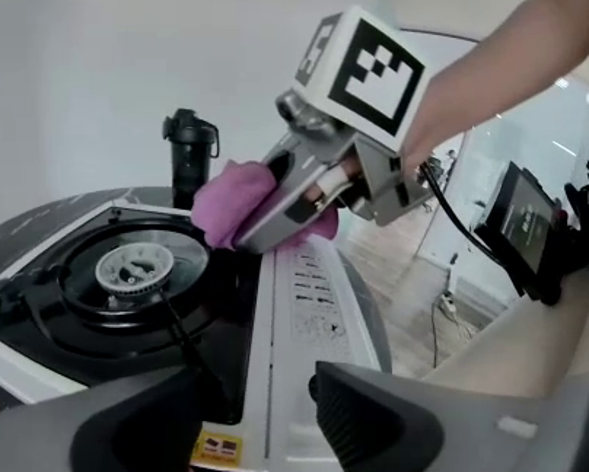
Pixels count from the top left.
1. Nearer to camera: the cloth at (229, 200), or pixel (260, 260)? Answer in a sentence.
The cloth at (229, 200) sits closer.
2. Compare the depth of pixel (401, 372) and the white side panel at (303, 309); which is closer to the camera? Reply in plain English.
The white side panel at (303, 309), by the look of it.
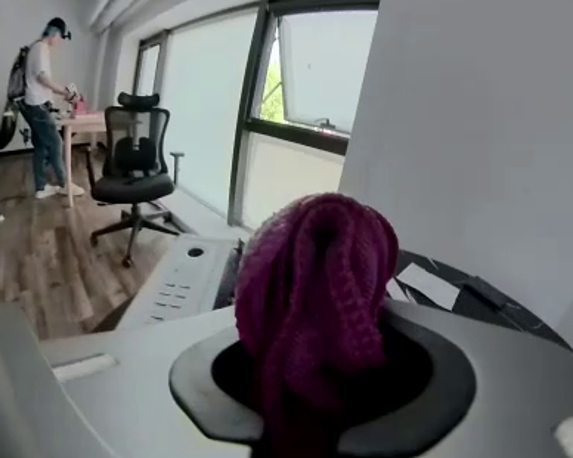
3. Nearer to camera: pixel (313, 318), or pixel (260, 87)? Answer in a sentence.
Pixel (313, 318) sits closer.
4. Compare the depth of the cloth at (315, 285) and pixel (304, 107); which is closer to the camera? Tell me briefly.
The cloth at (315, 285), by the look of it.
